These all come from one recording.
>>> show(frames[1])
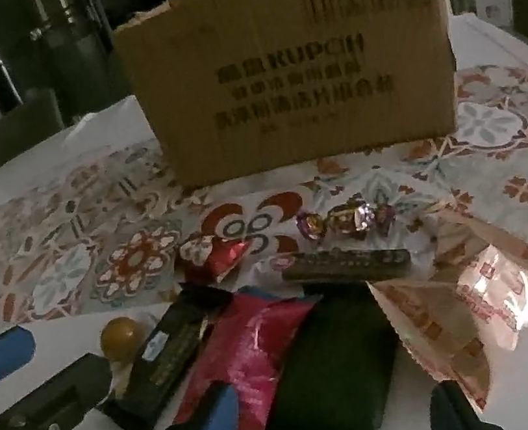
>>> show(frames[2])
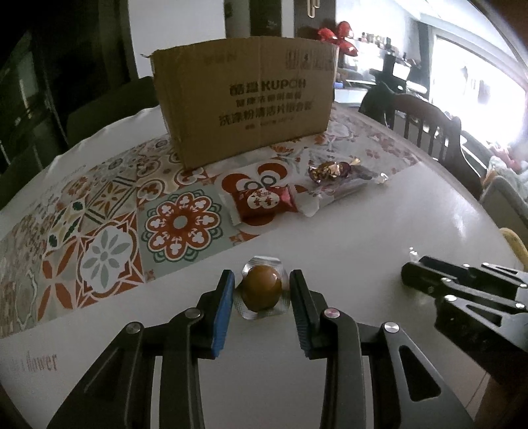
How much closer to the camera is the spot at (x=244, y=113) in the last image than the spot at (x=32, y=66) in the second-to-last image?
143.4 centimeters
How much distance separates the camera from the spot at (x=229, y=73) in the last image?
16.0 centimeters
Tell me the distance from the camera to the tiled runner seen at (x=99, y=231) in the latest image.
17.5 centimeters
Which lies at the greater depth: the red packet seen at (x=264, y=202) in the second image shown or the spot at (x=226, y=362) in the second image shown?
the red packet seen at (x=264, y=202) in the second image shown
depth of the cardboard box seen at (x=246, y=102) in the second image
19.6 centimeters
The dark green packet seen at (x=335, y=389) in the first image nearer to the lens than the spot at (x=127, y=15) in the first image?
yep
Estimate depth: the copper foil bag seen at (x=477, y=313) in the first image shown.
12.7 centimeters
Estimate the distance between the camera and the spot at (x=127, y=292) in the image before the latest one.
26.3 centimeters
